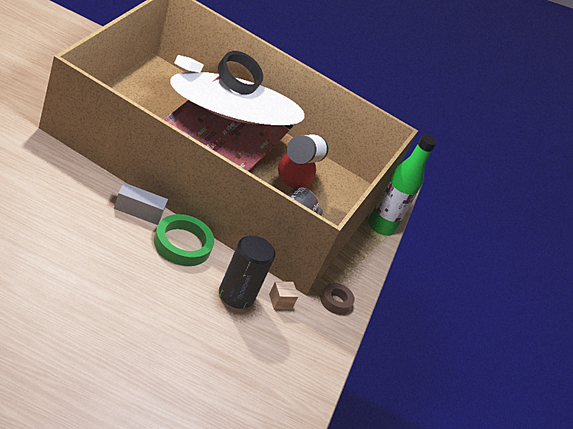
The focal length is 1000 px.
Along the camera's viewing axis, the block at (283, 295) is 1.73 m out.
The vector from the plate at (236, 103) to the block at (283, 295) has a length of 0.42 m.
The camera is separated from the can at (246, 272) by 1.66 m.
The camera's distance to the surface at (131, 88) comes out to 2.06 m.
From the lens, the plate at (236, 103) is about 1.94 m away.
